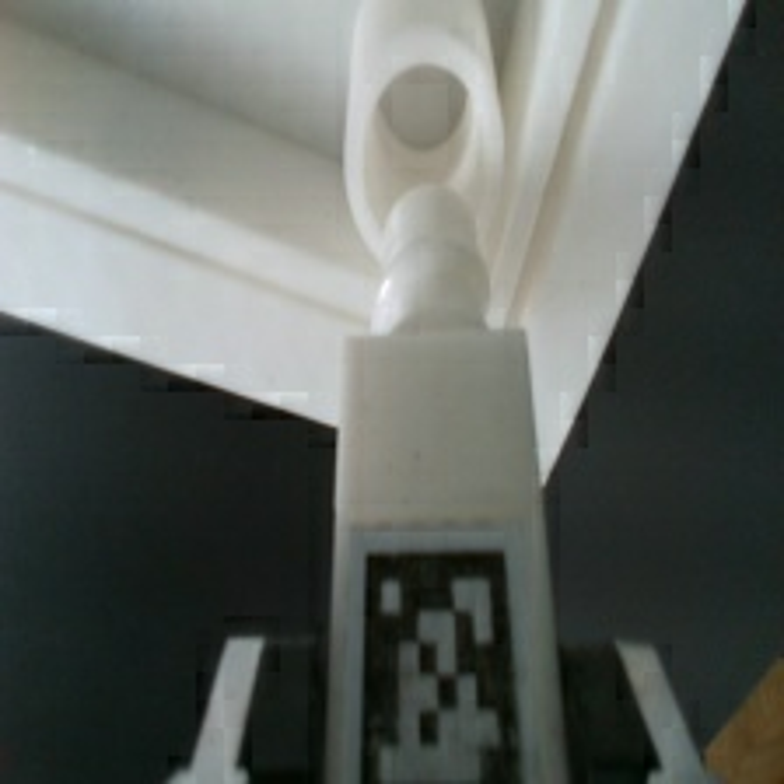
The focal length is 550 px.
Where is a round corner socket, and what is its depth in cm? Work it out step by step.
Position in the image: (397, 43)
Opposite edges: (348, 131), (502, 131)
Span in the image = 502 − 348 = 154 px
True span ≈ 3.2 cm
Depth = focal length × true span / span in the image = 550 × 3.2 / 154 = 11.4 cm
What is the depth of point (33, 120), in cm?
12.0
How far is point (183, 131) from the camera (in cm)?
13.2
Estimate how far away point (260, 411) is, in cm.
18.4
